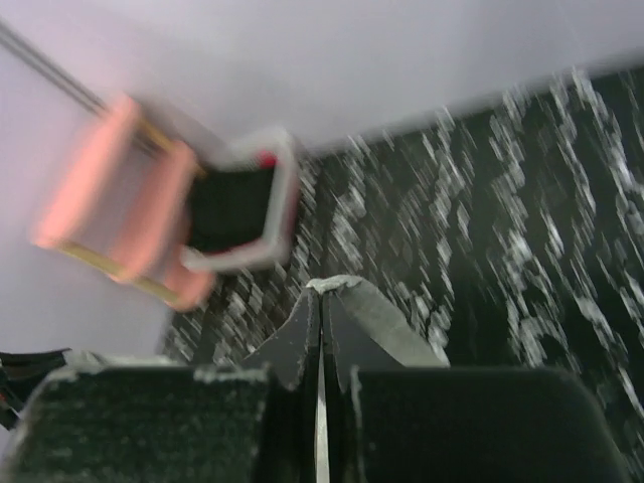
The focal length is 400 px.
Would point column 622, row 309 be farther from the viewpoint than point column 403, row 140? (Y/N)
N

Measure the straight-line distance from point column 246, row 192 to point column 506, row 251. I need it in centimeters. A rough figure will do. Leave out the unit.
59

Which has the lower depth value, point column 246, row 192 or point column 370, row 69?
point column 370, row 69

